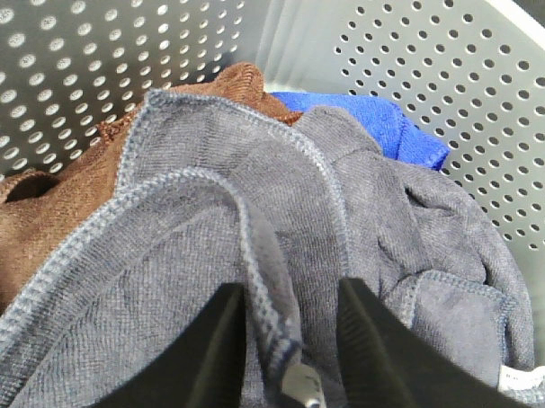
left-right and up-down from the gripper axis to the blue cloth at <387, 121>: Right 58 millimetres, up 24 millimetres
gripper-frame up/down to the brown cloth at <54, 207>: Up 8 millimetres
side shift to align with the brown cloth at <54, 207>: Left 88 millimetres
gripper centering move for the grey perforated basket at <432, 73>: Right 74 millimetres, up 51 millimetres
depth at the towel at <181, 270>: 148 millimetres
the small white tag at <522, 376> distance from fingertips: 148 millimetres
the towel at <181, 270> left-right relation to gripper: Left
